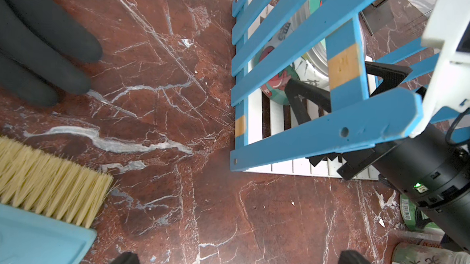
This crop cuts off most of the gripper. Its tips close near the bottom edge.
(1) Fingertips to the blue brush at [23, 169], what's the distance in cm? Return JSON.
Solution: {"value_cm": 15.9}
